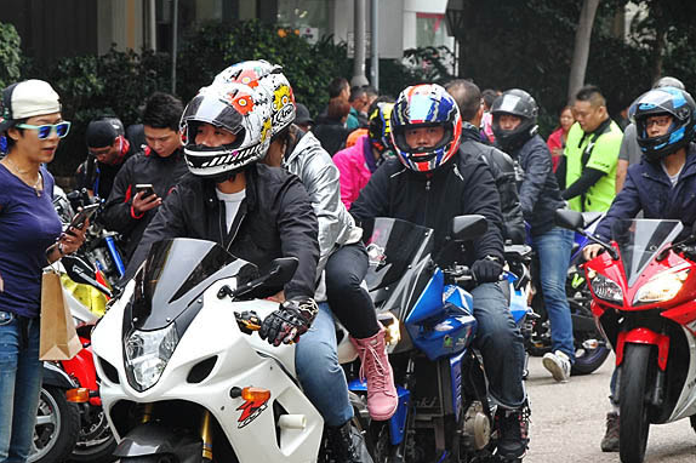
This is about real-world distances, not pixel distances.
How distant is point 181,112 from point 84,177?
4527mm

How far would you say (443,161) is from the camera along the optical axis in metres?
15.2

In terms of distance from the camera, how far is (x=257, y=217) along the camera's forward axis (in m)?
12.4

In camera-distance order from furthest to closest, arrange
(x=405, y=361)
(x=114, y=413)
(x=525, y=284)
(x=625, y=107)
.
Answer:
(x=625, y=107)
(x=525, y=284)
(x=405, y=361)
(x=114, y=413)

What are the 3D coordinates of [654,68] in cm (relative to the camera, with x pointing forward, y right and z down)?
(6098, 539, -287)

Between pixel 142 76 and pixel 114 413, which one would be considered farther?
pixel 142 76

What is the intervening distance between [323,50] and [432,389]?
36.3 metres

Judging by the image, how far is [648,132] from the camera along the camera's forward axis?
18.3 meters

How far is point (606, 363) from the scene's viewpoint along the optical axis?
27.1m

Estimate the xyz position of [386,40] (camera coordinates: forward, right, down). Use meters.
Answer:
(43.26, 0.48, -2.39)

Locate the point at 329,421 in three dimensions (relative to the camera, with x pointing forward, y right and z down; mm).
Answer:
(12351, -67, 678)

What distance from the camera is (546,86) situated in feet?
188

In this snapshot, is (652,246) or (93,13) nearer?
(652,246)

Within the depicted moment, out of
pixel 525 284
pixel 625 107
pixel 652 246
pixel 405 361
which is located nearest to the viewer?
pixel 405 361

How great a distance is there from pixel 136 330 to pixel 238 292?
0.41m

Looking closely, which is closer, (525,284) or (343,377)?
(343,377)

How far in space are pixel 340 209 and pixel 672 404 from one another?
15.8 ft

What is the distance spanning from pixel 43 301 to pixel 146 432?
125 centimetres

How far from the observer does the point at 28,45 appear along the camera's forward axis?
54388mm

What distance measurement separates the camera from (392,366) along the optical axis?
1401 centimetres

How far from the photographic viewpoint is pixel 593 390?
2368 cm

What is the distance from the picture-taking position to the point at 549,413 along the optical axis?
21586mm

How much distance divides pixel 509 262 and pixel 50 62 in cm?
3157
